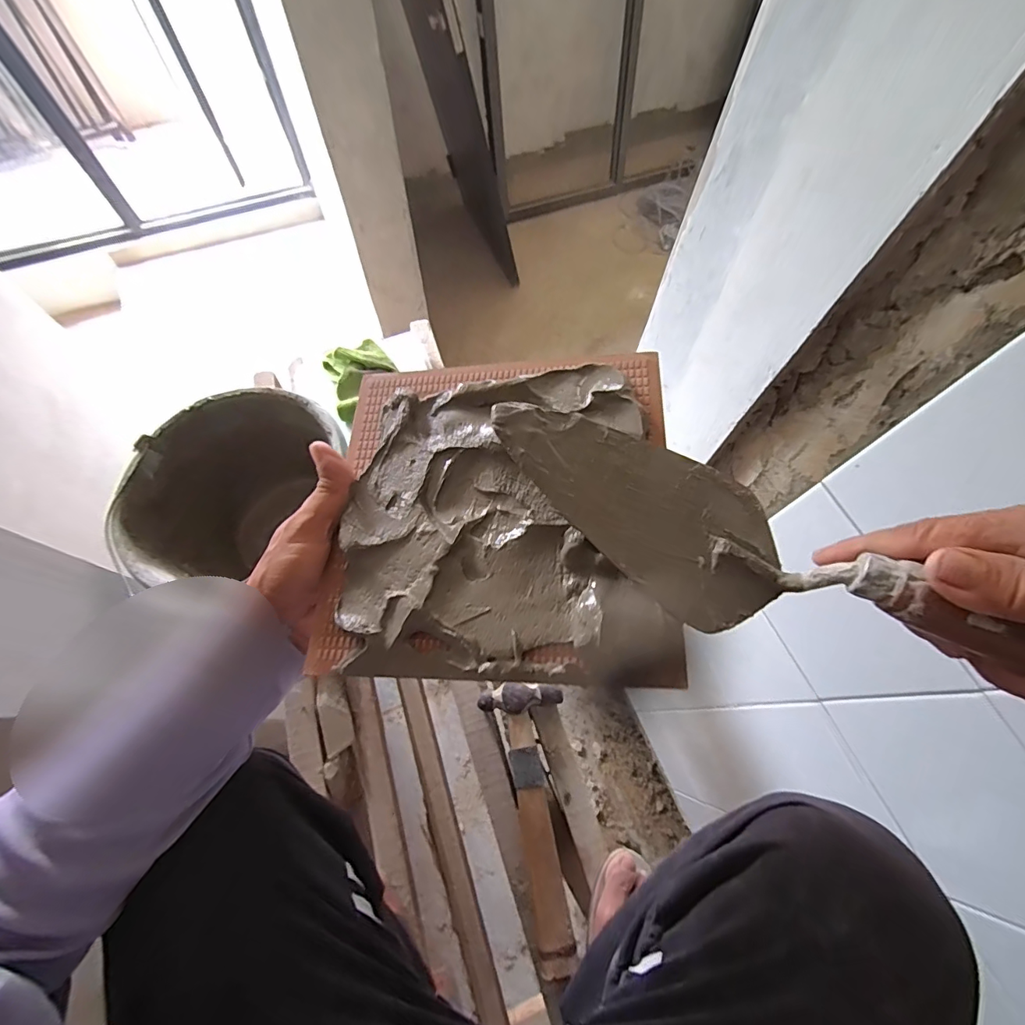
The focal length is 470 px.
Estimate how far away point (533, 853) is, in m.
0.534
